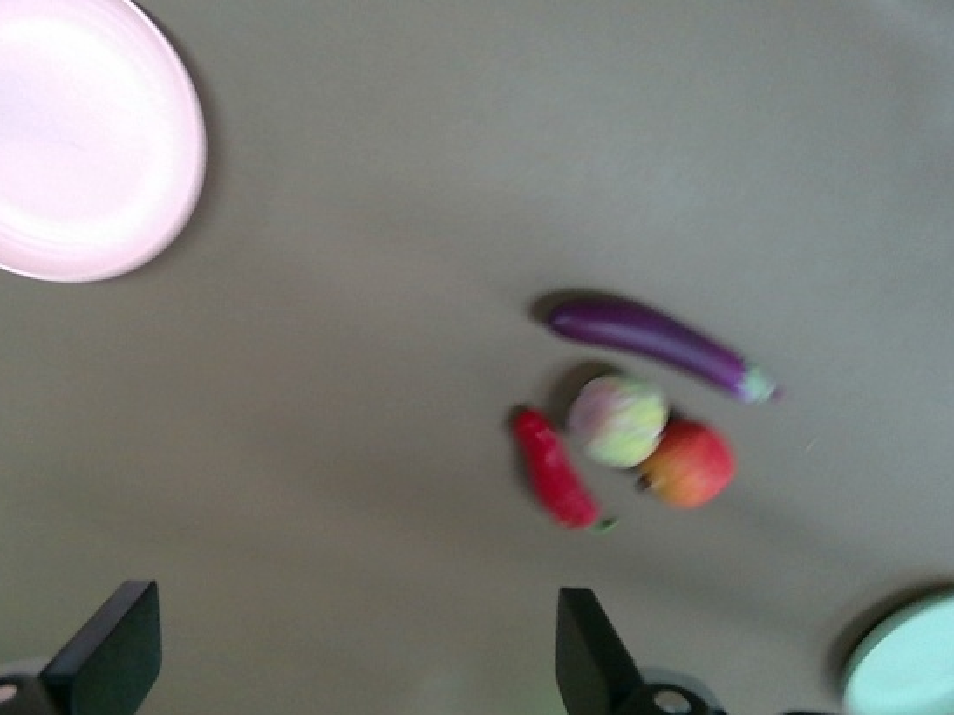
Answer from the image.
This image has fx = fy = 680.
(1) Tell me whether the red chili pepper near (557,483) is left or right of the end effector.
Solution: With the gripper as reference, the red chili pepper near (557,483) sits to the right.
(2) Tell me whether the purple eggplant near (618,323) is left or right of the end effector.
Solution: With the gripper as reference, the purple eggplant near (618,323) sits to the right.
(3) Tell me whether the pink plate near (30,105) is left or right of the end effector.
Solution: With the gripper as reference, the pink plate near (30,105) sits to the left.
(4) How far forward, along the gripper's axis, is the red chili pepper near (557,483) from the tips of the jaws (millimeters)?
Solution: Along the gripper's pointing direction, the red chili pepper near (557,483) lies ahead of the fingertips by 417mm.
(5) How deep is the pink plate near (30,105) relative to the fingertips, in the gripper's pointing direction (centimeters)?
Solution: Along the gripper's pointing direction, the pink plate near (30,105) lies ahead of the fingertips by 28.5cm.
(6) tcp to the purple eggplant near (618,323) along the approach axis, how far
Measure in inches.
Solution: Looking down the gripper's axis, the fingertips are behind the purple eggplant near (618,323) by 14.8in.
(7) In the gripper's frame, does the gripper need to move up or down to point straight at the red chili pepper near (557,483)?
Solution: In gripper coordinates, pointing straight at the red chili pepper near (557,483) requires the gripper to move down.
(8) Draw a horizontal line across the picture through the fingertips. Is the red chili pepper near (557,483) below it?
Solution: No.
